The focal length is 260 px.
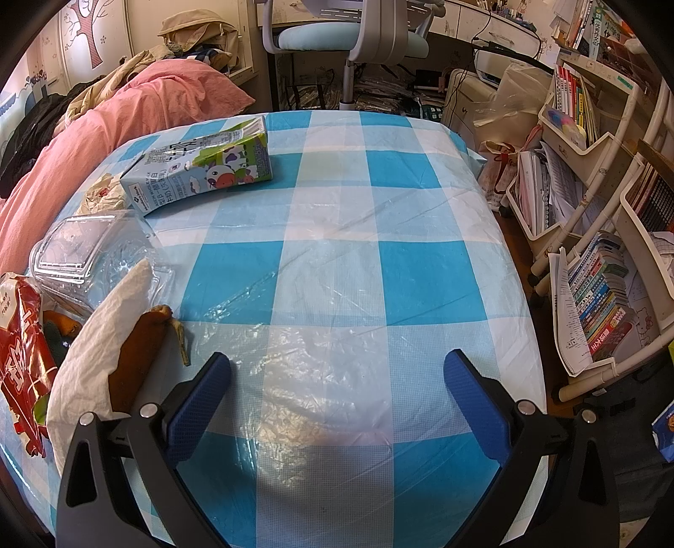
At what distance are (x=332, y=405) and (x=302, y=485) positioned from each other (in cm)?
3.9

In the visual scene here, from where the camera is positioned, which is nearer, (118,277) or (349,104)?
(118,277)

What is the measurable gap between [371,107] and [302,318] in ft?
4.513

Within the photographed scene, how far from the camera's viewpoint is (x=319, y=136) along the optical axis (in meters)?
0.228

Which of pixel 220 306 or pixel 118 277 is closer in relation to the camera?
pixel 118 277

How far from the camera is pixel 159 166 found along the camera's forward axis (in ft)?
0.489

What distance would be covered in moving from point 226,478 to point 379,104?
4.920 feet

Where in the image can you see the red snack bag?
(21, 350)

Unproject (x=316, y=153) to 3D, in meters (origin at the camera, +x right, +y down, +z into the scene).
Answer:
(-0.018, -0.116, 0.211)

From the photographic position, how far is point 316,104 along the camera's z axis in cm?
111.0

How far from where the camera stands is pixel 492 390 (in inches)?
2.87

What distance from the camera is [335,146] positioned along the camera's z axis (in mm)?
216

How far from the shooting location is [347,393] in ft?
0.343

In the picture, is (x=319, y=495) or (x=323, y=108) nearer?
(x=319, y=495)

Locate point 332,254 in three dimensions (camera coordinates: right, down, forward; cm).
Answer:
(-0.3, -1.6, 14.7)

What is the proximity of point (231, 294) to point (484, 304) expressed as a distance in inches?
5.43

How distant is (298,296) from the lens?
0.432 ft

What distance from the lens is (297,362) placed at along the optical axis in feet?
0.369

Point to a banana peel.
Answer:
(139,354)
